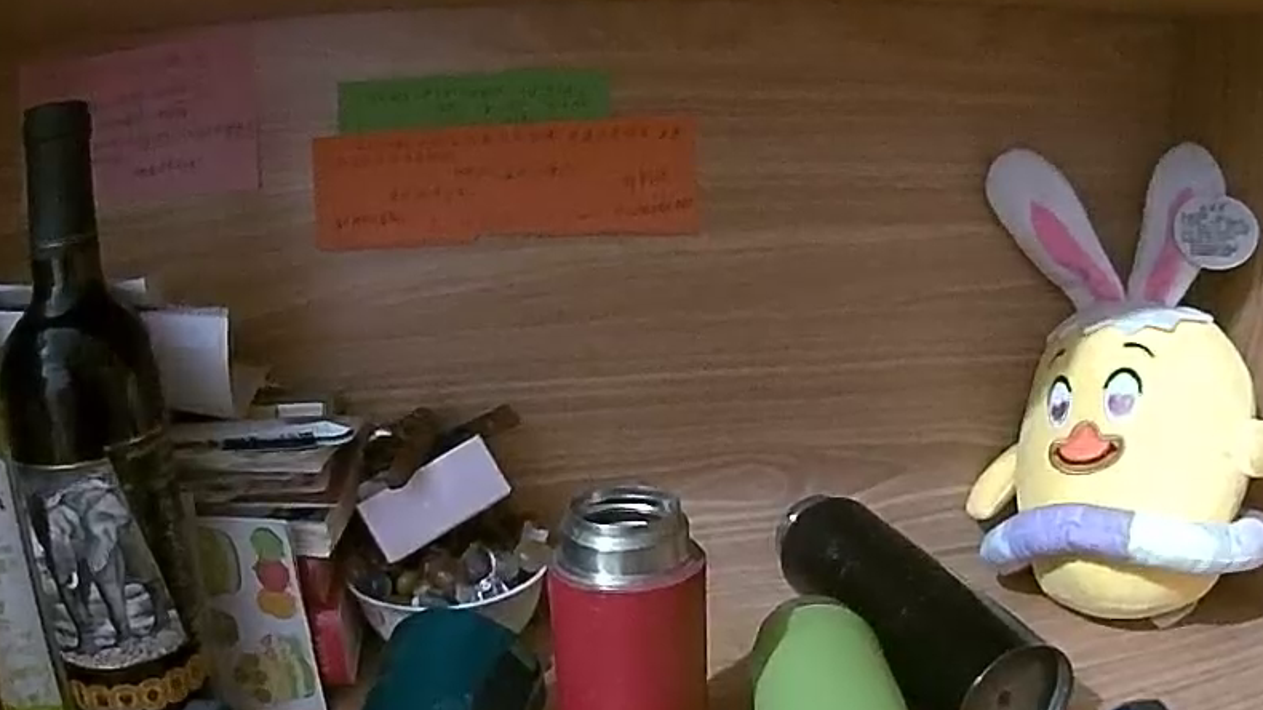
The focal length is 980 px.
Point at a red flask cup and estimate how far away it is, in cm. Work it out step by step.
Location: (625, 670)
Edge pixels: (553, 652), (706, 649)
Apparent size = √((706 − 553)² + (652 − 649)²) = 153 px
True size ≈ 5.8 cm
Distance from the camera = focal length × true size ÷ apparent size = 980 × 5.8 ÷ 153 = 37.2 cm
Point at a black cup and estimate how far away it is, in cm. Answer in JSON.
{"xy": [926, 630], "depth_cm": 41.7}
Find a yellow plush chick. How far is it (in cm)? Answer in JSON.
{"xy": [1134, 470], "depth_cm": 46.6}
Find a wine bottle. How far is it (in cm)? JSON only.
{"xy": [87, 454], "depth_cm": 31.8}
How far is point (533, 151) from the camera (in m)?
0.50
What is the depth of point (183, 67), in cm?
45.2
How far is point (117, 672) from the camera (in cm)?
33.8
